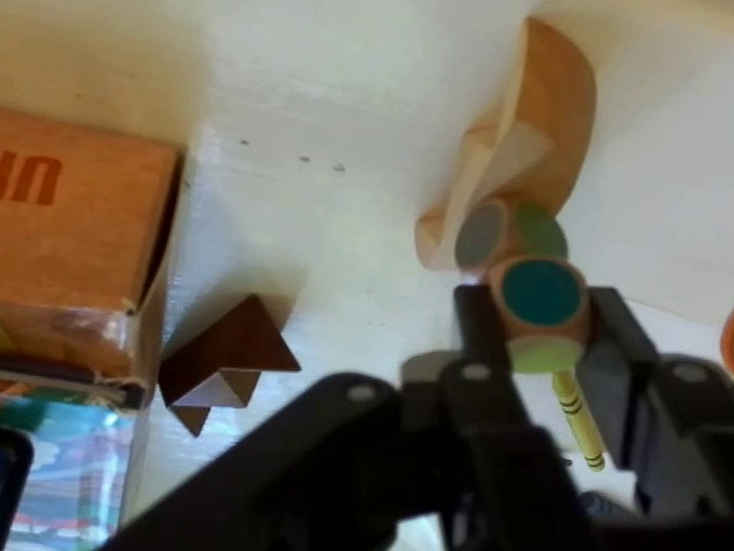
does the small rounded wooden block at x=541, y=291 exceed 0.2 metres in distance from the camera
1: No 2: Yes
1
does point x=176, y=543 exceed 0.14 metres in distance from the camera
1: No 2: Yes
1
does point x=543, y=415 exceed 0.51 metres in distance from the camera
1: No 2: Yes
1
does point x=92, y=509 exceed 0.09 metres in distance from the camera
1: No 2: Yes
2
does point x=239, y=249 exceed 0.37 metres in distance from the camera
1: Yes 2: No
2
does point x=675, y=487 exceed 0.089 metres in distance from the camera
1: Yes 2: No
1
